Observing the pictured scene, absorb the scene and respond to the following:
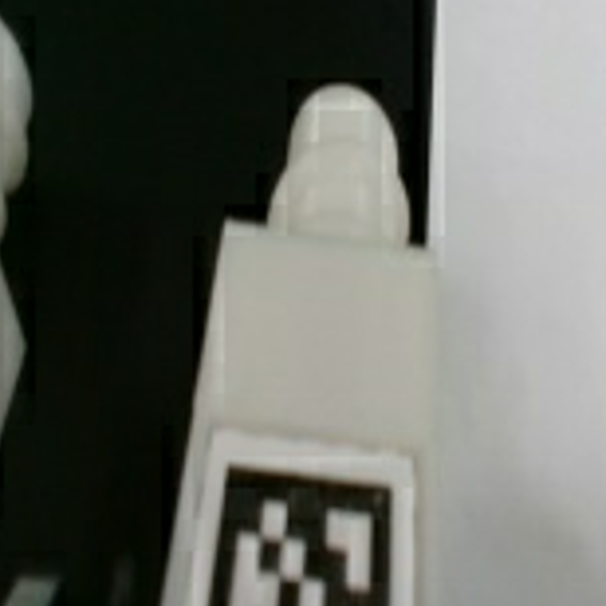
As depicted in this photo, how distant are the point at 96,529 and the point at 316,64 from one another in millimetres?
79

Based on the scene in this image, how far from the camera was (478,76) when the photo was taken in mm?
148

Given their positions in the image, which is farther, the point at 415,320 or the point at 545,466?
the point at 545,466

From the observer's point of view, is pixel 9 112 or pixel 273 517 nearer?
pixel 273 517

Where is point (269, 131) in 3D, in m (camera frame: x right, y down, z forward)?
(-0.008, -0.022, 0.142)

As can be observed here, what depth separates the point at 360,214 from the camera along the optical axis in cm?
9.5

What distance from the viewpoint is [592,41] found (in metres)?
0.152

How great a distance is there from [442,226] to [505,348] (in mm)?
21

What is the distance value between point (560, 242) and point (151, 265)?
0.084 m

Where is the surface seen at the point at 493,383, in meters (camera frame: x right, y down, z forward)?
(0.036, 0.009, 0.114)

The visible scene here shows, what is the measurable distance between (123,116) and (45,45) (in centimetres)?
2.6

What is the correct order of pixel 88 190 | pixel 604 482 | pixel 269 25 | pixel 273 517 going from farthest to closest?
pixel 269 25, pixel 88 190, pixel 604 482, pixel 273 517

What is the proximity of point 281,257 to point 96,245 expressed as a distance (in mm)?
58

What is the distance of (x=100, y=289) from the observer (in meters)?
0.126

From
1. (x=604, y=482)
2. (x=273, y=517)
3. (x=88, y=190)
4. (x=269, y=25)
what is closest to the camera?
(x=273, y=517)

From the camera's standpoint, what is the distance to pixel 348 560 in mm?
69

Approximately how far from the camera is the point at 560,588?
98 mm

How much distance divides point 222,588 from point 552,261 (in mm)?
85

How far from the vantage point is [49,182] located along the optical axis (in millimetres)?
137

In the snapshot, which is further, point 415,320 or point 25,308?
point 25,308

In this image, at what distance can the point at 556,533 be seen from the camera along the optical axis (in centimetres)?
10.2

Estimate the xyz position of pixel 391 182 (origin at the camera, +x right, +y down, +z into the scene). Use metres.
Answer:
(0.015, -0.011, 0.102)

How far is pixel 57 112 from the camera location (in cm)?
14.6
